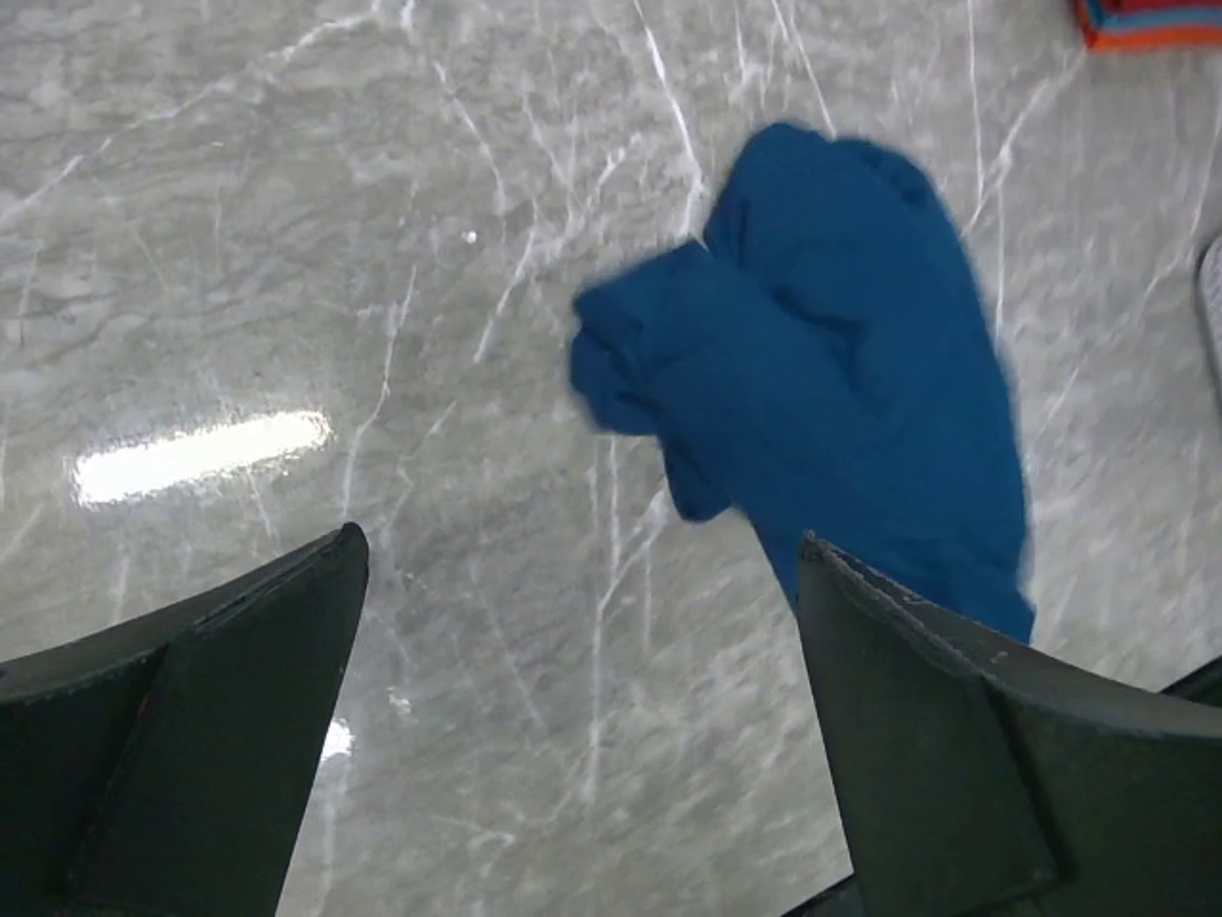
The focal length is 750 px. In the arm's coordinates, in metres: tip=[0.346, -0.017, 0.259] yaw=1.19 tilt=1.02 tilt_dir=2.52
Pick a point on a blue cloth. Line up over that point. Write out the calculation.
Blue cloth: at (804, 358)
Going straight down, the gripper lands at: (421, 537)
Gap right in the picture ≈ 0.209 m
Gap up in the picture ≈ 0.106 m
Picture right, in the arm's axes = (cos(yaw), sin(yaw)) = (cos(1.19), sin(1.19)) = (0.372, 0.928)
Picture up, in the arm's axes = (-sin(yaw), cos(yaw)) = (-0.928, 0.372)
Move = gap right × picture right + gap up × picture up = 0.209 × (0.372, 0.928) + 0.106 × (-0.928, 0.372) = (-0.021, 0.233) m
New position = tip + move = (0.346, -0.017) + (-0.021, 0.233) = (0.325, 0.216) m
Distance to move = √((-0.021)² + 0.233²) = 0.234 m
Lined up before the move (within 0.02 m)? 0.234 ≥ 0.02, so no
